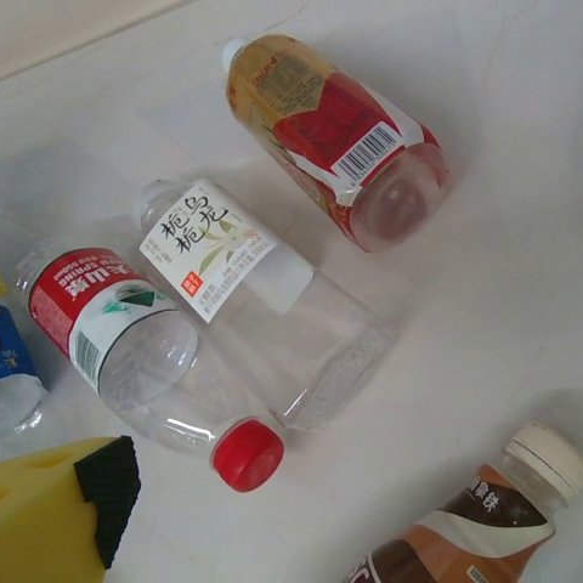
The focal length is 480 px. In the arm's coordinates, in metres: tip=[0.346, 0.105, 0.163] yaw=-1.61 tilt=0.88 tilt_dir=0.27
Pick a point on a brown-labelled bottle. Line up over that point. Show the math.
Brown-labelled bottle: at (479, 539)
Where the gripper would land: (475, 466)
Error right in the picture ≈ 0.005 m
Error up in the picture ≈ -0.026 m
Picture right, in the arm's axes = (cos(yaw), sin(yaw)) = (cos(-1.61), sin(-1.61)) = (-0.039, -0.999)
Picture up, in the arm's axes = (-sin(yaw), cos(yaw)) = (0.999, -0.039)
Move = error right * picture right + error up * picture up = 0.005 * (-0.039, -0.999) + (-0.026) * (0.999, -0.039) = (-0.026, -0.004) m
New position = tip + move = (0.346, 0.105) + (-0.026, -0.004) = (0.320, 0.101) m
Distance to move = sqrt((-0.026)^2 + (-0.004)^2) = 0.026 m
Lined up before the move (within 0.02 m)? 0.026 >= 0.02, so no
